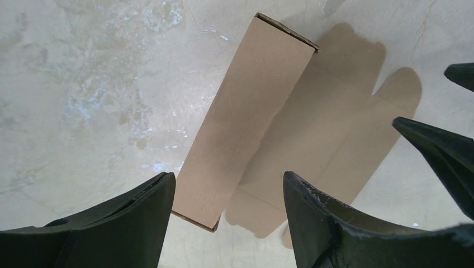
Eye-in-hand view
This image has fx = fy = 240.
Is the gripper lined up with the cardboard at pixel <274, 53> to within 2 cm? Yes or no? No.
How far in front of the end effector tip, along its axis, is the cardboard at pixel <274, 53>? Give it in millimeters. Roughly 77 mm ahead of the tips.
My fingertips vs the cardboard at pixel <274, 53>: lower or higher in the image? The fingertips are lower in the image.
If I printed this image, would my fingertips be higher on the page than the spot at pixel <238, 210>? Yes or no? Yes.
